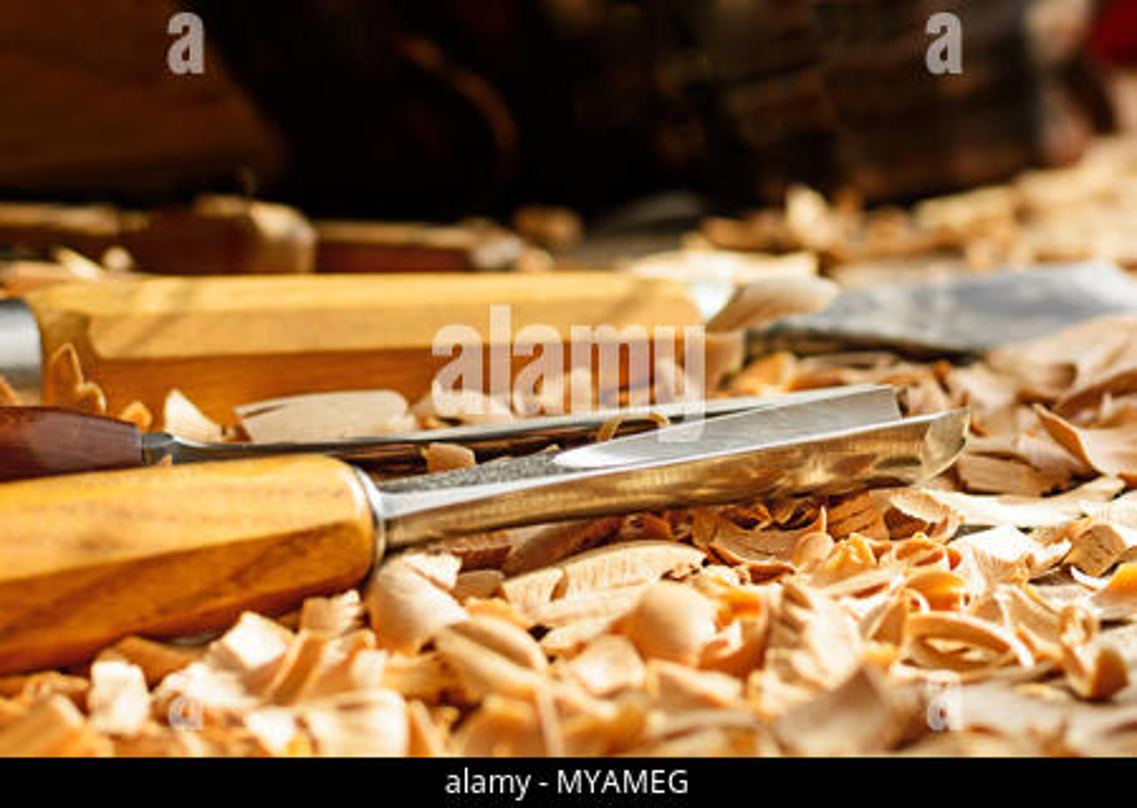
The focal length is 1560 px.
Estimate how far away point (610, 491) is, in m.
0.273
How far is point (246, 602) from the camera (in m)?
0.257
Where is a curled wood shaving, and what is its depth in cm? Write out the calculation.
Location: (600, 576)
Opposite edges: (506, 599), (701, 551)
Span in the image = √((701 - 506)² + (599 - 551)²) = 201 px
Actual span ≈ 3.6 cm
Distance from the camera = focal length × actual span / span in the image = 1560 × 3.6 / 201 = 27.9 cm
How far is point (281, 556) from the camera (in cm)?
25.4
